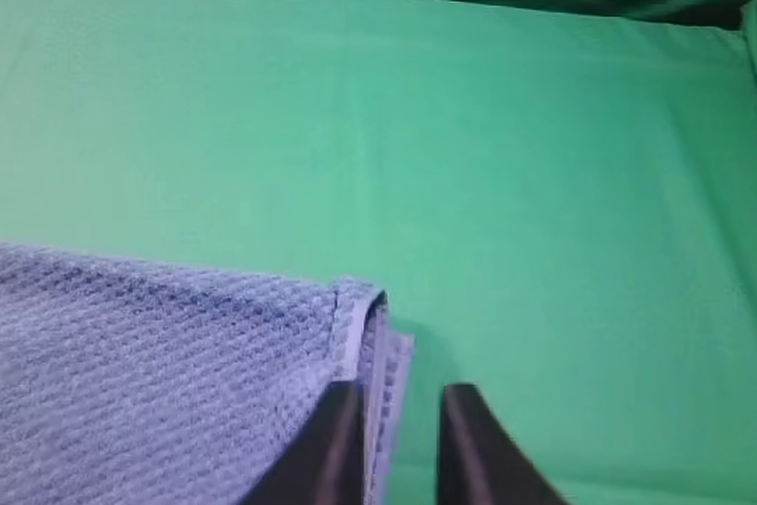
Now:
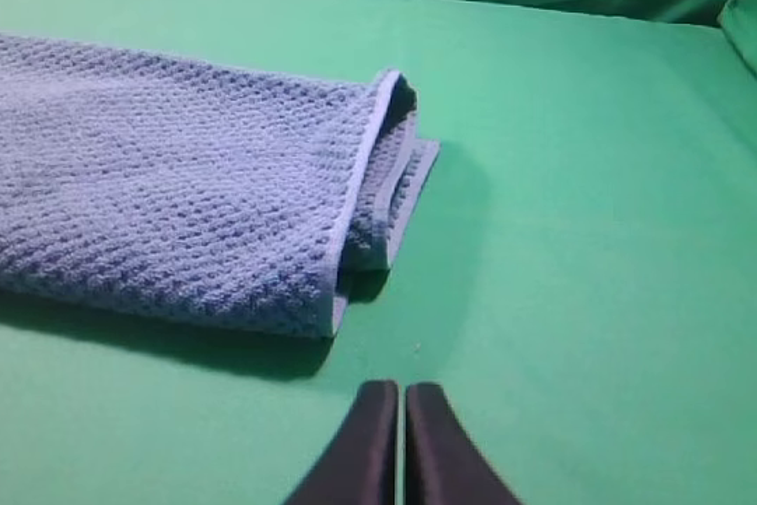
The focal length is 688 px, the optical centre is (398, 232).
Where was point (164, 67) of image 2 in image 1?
[89, 281]
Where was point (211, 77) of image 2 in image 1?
[147, 293]
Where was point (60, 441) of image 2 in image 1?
out of view
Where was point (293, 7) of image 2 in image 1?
[228, 48]
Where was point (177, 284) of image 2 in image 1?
out of view
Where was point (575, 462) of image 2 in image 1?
out of view
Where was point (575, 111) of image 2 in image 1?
[565, 241]
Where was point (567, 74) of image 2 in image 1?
[558, 162]
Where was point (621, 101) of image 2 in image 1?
[618, 213]
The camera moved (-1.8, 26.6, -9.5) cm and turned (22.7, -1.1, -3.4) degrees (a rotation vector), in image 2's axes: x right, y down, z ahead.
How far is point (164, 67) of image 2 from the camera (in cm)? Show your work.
Match in image 1: (89, 281)
Lens distortion: small
With the camera's turn undone = (89, 281) rotated by (-22.7, 1.1, 3.4) degrees = (61, 556)
Parallax in y = 556 - 67 = 489 px
Pixels from centre = 556 - 232 = 324 px
Depth = (focal length × move down - pixels from centre × move ahead) / parallax = (688 × 26.6 - 324 × (-9.5)) / 489 = (18300.8 - (-3078)) / 489 = 21378.8 / 489 = 43.7 cm
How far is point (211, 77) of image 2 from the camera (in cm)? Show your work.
Match in image 1: (147, 293)
Lens distortion: small
With the camera's turn undone = (147, 293) rotated by (-22.7, 1.1, 3.4) degrees = (121, 575)
Parallax in y = 575 - 77 = 498 px
Pixels from centre = 575 - 232 = 343 px
Depth = (focal length × move down - pixels from centre × move ahead) / parallax = (688 × 26.6 - 343 × (-9.5)) / 498 = (18300.8 - (-3258.5)) / 498 = 21559.3 / 498 = 43.3 cm
